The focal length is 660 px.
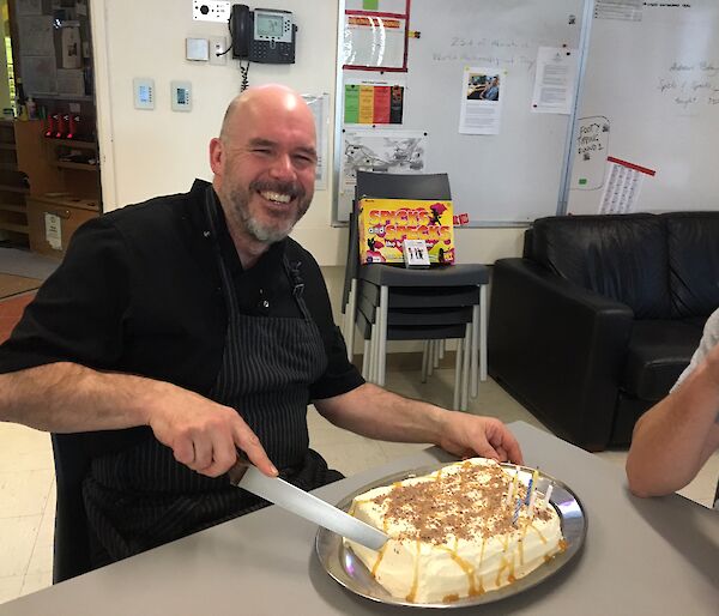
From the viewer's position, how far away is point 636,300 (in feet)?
10.3

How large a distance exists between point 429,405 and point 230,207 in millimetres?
525

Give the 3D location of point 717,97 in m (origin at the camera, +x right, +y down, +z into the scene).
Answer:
(1.82, -1.07, 3.39)

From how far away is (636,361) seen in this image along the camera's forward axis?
2.53 meters

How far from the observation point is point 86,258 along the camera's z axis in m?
1.09

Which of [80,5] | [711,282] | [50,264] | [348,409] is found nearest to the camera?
[348,409]

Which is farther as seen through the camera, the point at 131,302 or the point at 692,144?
the point at 692,144

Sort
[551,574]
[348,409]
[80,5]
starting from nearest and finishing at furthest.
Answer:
[551,574]
[348,409]
[80,5]

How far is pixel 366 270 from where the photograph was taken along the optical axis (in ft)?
9.15

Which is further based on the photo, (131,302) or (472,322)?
(472,322)

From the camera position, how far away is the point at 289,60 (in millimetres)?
2871

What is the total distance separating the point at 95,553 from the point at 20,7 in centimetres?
529

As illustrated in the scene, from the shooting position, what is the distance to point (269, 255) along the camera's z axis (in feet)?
4.13

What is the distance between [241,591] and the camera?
2.49ft

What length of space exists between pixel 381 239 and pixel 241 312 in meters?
1.71

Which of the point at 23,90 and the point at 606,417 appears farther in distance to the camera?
the point at 23,90

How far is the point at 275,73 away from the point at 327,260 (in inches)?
34.2

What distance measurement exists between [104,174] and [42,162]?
288 centimetres

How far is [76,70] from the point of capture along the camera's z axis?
4863 millimetres

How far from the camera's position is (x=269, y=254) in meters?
1.26

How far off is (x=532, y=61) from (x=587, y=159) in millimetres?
565

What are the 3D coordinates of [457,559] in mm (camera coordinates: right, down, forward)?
(113, 290, 768)

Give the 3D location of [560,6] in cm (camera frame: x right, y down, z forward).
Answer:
(93, -140, 309)
